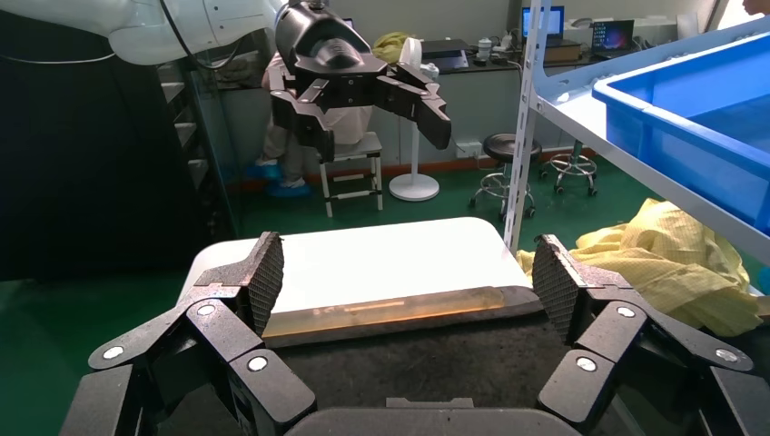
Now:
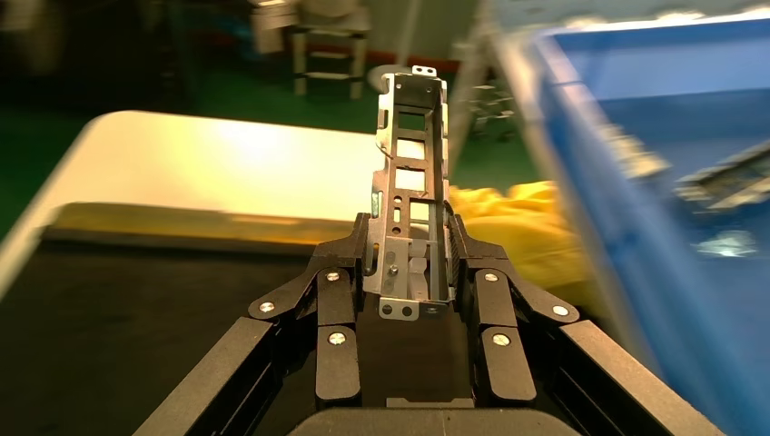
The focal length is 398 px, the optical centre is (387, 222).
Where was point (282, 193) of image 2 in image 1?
[378, 281]
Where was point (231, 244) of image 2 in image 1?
[353, 331]
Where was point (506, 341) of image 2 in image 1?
on the gripper
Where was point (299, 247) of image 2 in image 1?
[419, 321]
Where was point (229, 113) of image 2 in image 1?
hidden
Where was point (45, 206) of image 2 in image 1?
hidden
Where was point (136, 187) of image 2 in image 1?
hidden
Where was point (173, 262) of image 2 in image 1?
[306, 357]
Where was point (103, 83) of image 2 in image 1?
[157, 241]
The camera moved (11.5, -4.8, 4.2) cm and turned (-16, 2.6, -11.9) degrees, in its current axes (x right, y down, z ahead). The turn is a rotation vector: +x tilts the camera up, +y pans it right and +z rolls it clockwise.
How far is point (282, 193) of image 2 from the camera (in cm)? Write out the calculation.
Match in image 1: (378, 281)
Lens distortion: small
Without the rotation = (378, 281) rotated by (16, -2.6, 11.9) degrees = (360, 165)
Parallax in x = 360 - 282 = 78 px
Pixels from centre = 360 - 387 = -27 px
Depth = (focal length × move right - pixels from centre × move ahead) / parallax = (398 × 11.5 - (-27) × 4.2) / 78 = (4577 - (-113.4)) / 78 = 4690.4 / 78 = 60.1 cm
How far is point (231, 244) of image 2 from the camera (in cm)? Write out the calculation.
Match in image 1: (353, 331)
Lens distortion: small
Without the rotation = (353, 331) rotated by (16, -2.6, 11.9) degrees = (326, 207)
Parallax in x = 326 - 231 = 95 px
Pixels from centre = 326 - 387 = -61 px
Depth = (focal length × move right - pixels from centre × move ahead) / parallax = (398 × 11.5 - (-61) × 4.2) / 95 = (4577 - (-256.2)) / 95 = 4833.2 / 95 = 50.9 cm
